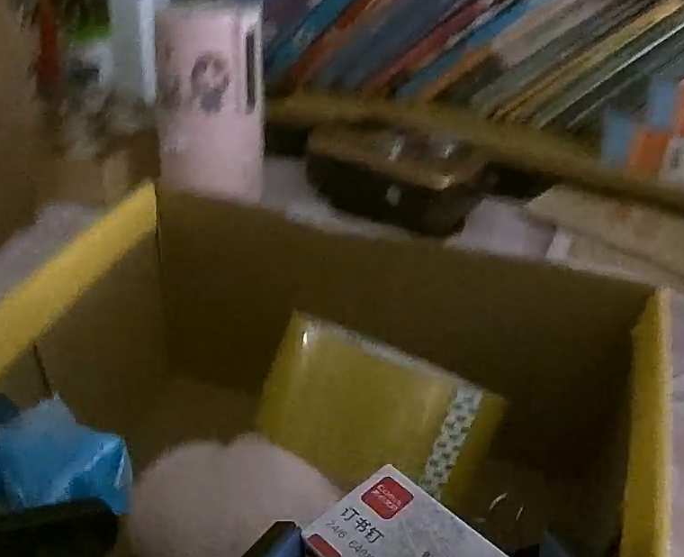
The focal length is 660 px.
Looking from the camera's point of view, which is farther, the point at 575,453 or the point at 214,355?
the point at 214,355

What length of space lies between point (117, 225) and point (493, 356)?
0.177m

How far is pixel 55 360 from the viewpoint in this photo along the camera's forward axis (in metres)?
0.267

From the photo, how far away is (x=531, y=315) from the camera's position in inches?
10.74

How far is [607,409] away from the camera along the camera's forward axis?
272 mm

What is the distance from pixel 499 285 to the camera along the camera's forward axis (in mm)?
273

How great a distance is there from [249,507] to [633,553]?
0.400ft

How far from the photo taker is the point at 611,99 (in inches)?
22.81

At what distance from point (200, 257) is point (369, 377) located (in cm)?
13.5

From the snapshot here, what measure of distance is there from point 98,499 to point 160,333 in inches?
8.31

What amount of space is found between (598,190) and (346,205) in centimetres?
22.7

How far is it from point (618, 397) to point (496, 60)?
0.438m

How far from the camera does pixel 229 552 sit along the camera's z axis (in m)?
0.204

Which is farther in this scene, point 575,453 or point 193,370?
point 193,370

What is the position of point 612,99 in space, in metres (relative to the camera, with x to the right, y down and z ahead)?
(0.245, -0.173, 0.579)

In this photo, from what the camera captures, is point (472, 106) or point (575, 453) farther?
point (472, 106)

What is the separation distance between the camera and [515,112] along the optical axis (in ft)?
2.051

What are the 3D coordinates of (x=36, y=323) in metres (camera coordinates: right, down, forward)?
(-0.123, 0.014, 0.251)

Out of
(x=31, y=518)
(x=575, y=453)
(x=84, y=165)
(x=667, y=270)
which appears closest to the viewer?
(x=31, y=518)

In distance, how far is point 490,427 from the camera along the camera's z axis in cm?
23.3

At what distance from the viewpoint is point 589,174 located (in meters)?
0.563

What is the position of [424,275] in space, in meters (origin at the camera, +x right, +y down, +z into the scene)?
(0.034, -0.001, 0.282)

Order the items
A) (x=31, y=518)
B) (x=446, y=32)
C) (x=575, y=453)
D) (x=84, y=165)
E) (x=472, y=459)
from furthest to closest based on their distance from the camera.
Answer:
(x=446, y=32) > (x=84, y=165) > (x=575, y=453) > (x=472, y=459) > (x=31, y=518)
